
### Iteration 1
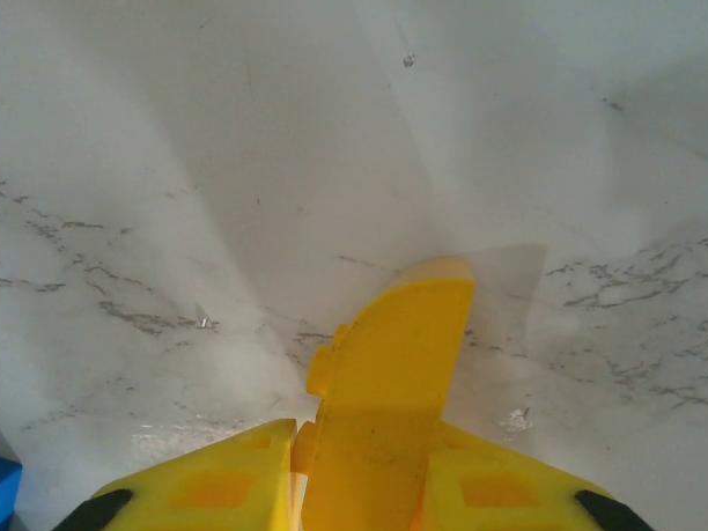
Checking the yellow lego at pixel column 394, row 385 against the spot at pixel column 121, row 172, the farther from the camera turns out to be the spot at pixel column 121, row 172.
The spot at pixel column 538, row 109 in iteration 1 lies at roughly 9.7 cm from the camera.

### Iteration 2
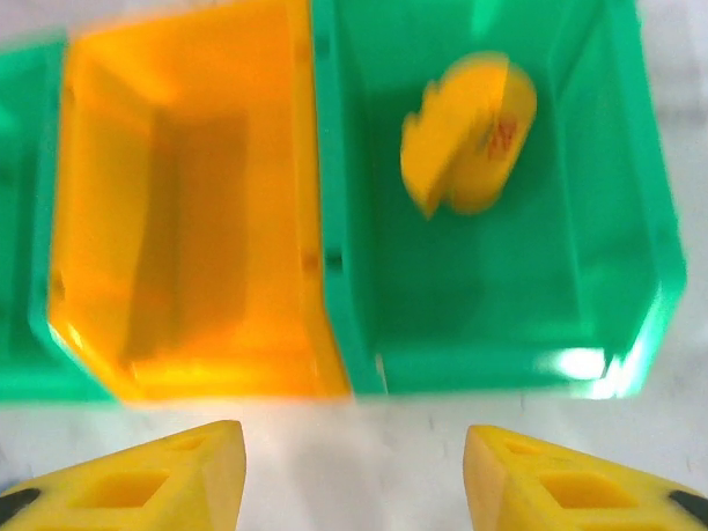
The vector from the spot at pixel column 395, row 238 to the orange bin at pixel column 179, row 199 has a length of 13.5 cm.
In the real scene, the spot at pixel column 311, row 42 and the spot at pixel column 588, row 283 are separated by 16.5 cm, point to point.

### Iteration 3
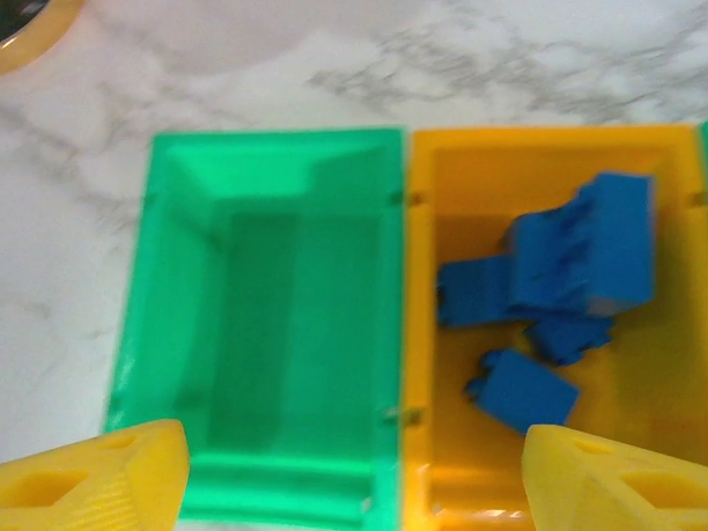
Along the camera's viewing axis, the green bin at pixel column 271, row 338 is 26.2 cm out.
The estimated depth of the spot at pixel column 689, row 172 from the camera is 18.5 cm.
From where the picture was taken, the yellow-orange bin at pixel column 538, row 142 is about 19.5 cm away.
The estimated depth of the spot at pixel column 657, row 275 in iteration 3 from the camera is 19.9 cm.
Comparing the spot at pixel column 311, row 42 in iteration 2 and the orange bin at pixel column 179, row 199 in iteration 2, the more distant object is the orange bin at pixel column 179, row 199 in iteration 2.
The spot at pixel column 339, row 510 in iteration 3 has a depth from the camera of 20.0 cm.
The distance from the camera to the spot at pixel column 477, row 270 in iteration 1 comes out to 10.3 cm.
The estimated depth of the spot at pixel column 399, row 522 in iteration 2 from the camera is 22.5 cm.
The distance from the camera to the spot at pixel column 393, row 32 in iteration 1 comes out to 9.7 cm.
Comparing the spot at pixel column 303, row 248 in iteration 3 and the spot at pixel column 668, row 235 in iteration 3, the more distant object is the spot at pixel column 303, row 248 in iteration 3.
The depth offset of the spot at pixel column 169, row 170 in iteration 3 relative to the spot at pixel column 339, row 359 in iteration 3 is -4.4 cm.
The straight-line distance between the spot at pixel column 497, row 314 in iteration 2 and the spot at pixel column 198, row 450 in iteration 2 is 18.1 cm.
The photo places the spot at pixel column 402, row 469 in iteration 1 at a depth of 7.3 cm.
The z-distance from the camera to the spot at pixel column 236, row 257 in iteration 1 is 10.6 cm.
